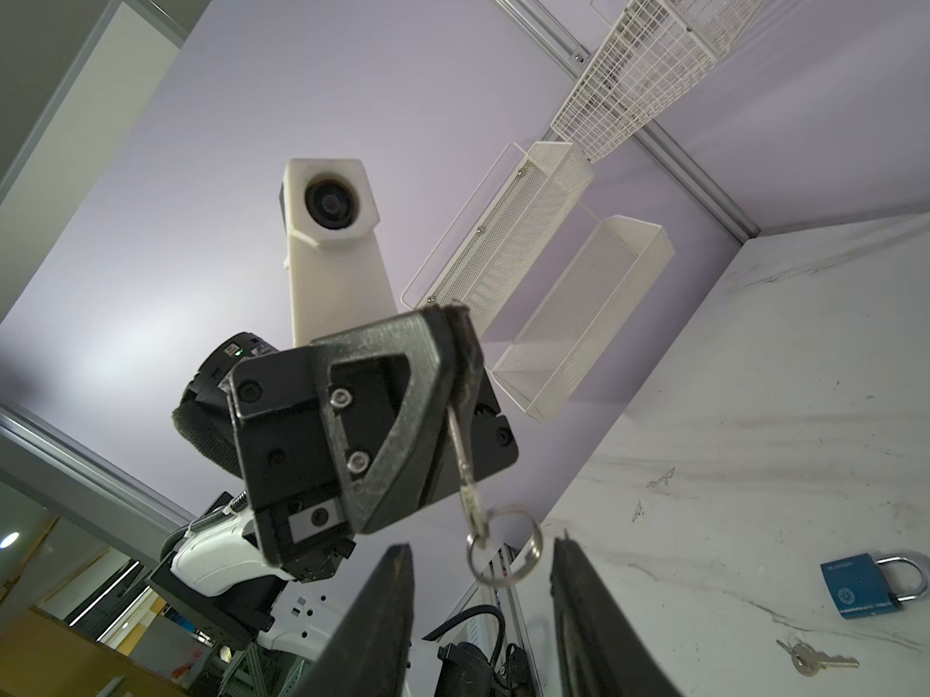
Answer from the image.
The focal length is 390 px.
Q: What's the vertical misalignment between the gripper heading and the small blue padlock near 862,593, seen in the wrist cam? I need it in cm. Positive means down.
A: 20.4
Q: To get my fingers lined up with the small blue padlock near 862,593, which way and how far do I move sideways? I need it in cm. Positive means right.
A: 29.0
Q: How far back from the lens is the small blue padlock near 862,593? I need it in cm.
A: 29.2
